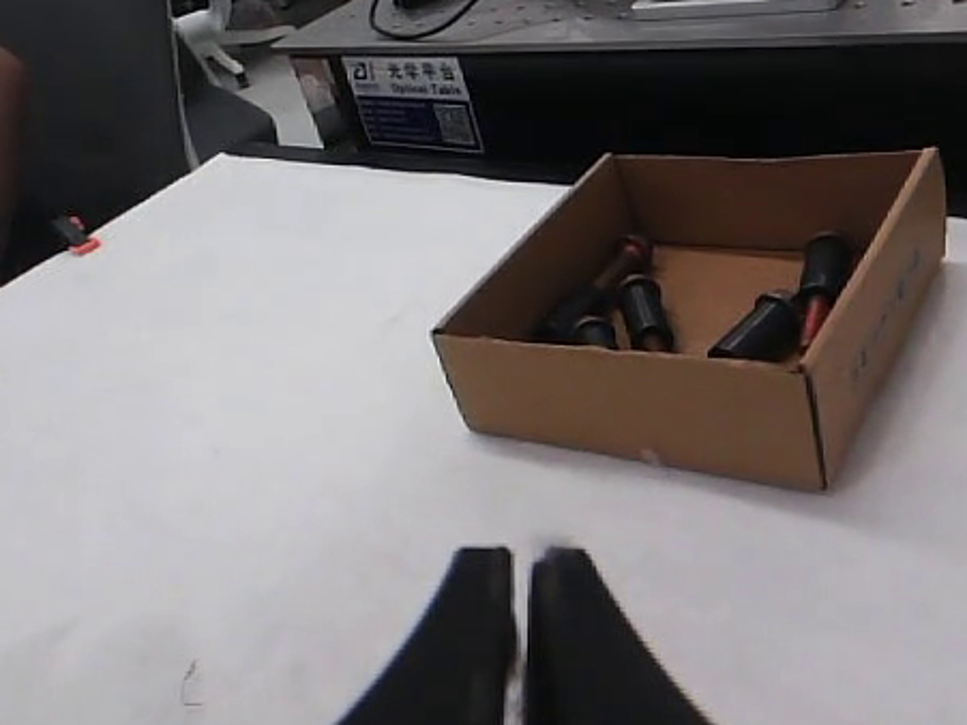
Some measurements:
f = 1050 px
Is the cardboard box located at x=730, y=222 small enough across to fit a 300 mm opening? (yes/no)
yes
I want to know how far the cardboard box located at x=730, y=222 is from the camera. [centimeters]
47.5 cm
